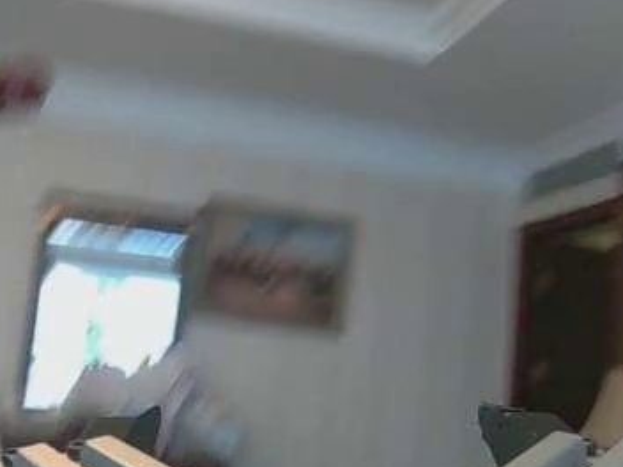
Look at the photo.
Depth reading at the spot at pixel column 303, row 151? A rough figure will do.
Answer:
3.7 m
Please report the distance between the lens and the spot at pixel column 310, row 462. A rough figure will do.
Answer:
3.5 m
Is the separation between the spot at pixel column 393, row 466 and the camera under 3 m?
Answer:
No
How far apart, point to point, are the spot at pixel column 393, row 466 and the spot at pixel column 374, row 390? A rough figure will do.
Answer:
0.4 m
